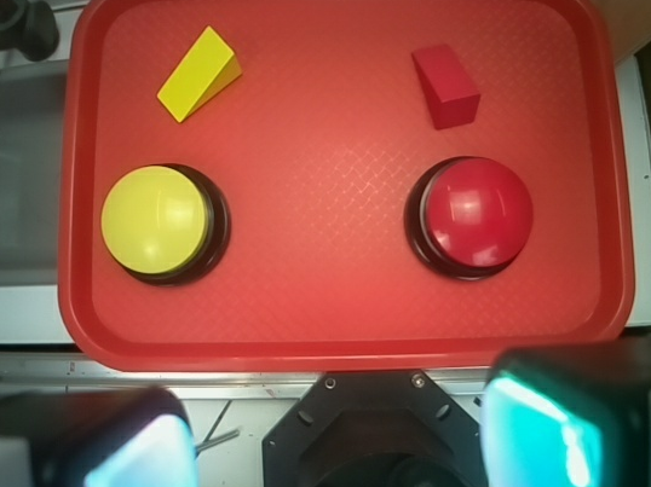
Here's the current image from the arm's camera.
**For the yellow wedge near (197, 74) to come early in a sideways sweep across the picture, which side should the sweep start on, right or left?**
left

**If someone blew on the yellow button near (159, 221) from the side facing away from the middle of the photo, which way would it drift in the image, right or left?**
right

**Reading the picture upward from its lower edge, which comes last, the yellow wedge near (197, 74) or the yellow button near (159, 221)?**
the yellow wedge

